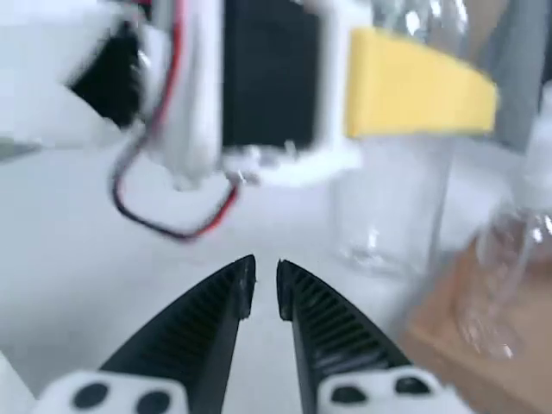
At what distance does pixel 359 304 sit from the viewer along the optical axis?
0.981ft

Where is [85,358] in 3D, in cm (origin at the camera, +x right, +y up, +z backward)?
(-13.4, -10.2, -26.5)

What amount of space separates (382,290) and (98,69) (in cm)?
27.6

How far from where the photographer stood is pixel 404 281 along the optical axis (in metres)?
0.318

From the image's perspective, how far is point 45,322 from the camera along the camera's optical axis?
289 mm

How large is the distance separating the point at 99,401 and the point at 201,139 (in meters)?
0.052

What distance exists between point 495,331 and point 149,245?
0.940ft

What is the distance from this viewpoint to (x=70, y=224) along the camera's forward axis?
38.4 cm

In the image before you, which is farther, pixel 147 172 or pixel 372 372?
pixel 147 172

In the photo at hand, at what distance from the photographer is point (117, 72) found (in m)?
0.080

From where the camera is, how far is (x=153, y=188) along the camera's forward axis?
434mm

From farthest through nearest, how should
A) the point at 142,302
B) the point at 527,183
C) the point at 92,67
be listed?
the point at 142,302 > the point at 527,183 > the point at 92,67

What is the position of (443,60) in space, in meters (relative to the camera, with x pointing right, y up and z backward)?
(0.041, 0.037, -0.099)

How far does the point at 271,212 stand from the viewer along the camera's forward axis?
0.404 meters

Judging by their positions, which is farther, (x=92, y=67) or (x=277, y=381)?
(x=277, y=381)

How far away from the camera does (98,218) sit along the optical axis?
391 millimetres

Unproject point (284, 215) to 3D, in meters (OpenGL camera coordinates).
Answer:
(0.001, -0.008, -0.400)

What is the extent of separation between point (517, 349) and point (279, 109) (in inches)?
9.94

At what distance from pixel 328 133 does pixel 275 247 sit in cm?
27.5

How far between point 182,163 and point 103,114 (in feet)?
0.061

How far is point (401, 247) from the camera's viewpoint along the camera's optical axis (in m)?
0.349

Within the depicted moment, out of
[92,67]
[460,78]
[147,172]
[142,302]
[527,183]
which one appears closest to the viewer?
[92,67]

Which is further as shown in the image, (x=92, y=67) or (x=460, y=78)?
(x=460, y=78)
